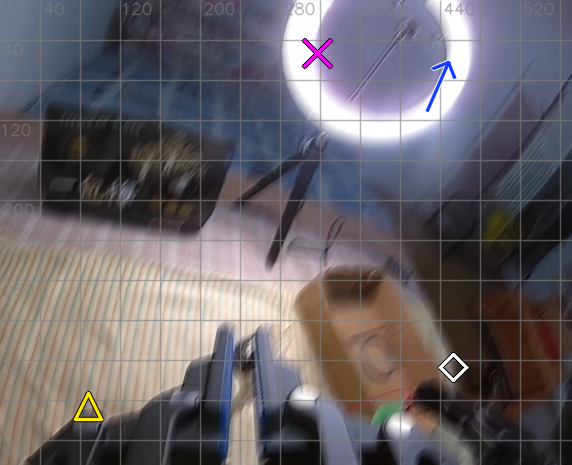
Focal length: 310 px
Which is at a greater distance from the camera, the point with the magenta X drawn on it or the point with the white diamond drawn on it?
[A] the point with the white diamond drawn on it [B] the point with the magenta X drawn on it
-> A
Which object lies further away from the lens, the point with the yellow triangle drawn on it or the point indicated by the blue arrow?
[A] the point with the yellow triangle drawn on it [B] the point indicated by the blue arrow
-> B
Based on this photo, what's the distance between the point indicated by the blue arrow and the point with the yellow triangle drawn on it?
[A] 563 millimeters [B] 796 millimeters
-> A
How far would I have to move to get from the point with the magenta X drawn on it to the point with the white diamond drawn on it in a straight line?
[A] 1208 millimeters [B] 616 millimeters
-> B
